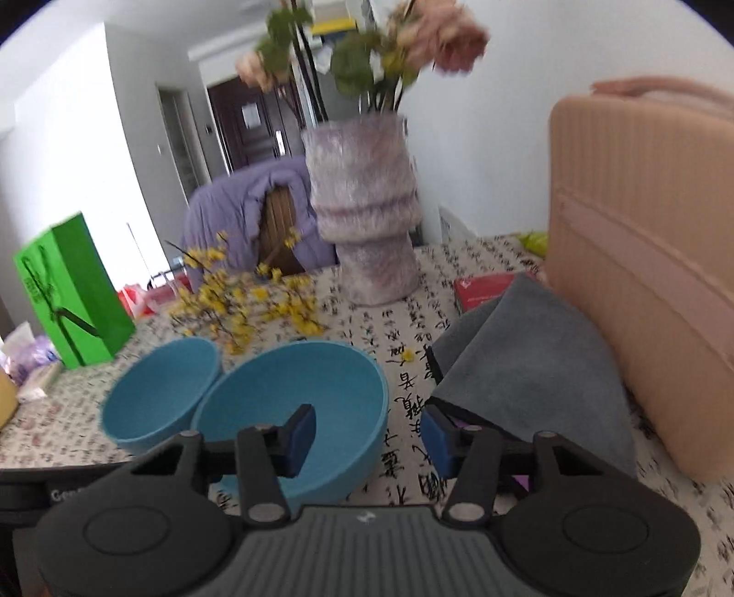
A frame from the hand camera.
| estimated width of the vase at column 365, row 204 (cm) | 12.5 |
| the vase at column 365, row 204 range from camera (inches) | 14.2 |
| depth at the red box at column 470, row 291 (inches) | 14.4 |
